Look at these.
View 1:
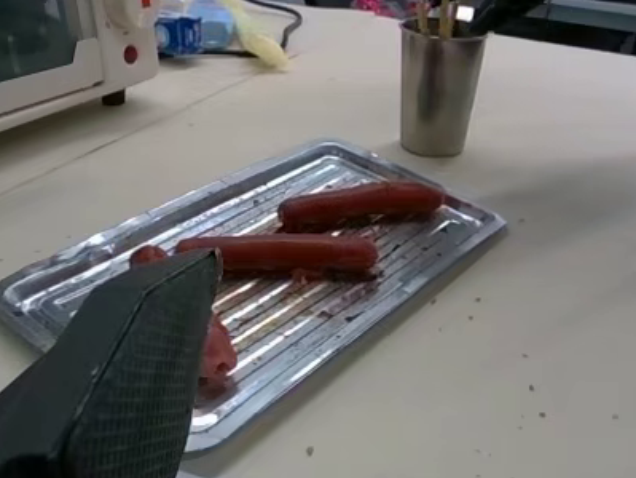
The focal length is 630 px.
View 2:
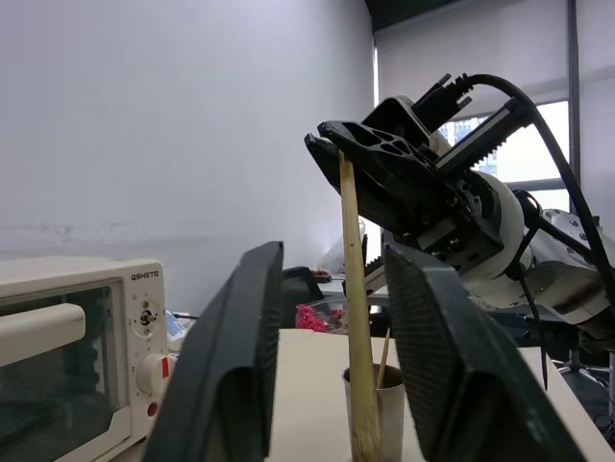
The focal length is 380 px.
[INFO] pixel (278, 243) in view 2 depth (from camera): 0.098 m
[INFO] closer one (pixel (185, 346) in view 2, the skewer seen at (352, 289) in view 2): pixel (185, 346) in view 2
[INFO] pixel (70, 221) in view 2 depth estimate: 0.714 m
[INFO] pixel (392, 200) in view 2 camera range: 0.183 m
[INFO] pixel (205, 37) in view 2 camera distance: 1.023 m
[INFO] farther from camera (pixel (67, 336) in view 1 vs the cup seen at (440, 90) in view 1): the cup seen at (440, 90) in view 1
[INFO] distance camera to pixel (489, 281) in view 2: 0.235 m
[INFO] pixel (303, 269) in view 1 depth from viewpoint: 0.296 m
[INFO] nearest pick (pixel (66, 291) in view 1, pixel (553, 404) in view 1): pixel (553, 404) in view 1
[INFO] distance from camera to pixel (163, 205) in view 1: 0.345 m
